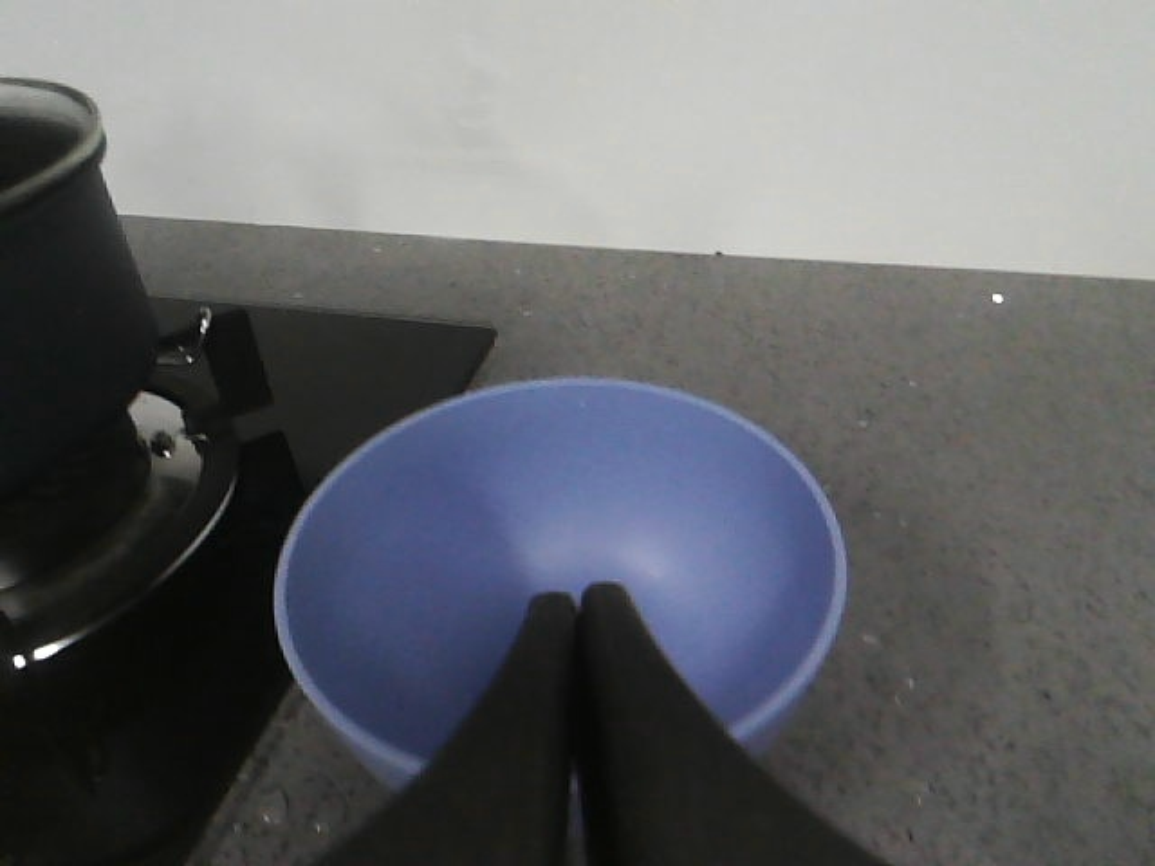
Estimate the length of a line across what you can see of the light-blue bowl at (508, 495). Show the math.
True size ≈ 14.5 cm
Edge pixels: (275, 601), (843, 547)
Size in pixels = sqrt((843 - 275)^2 + (601 - 547)^2) = 571 px
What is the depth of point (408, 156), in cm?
53.2
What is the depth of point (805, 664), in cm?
20.1
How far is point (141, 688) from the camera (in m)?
0.289
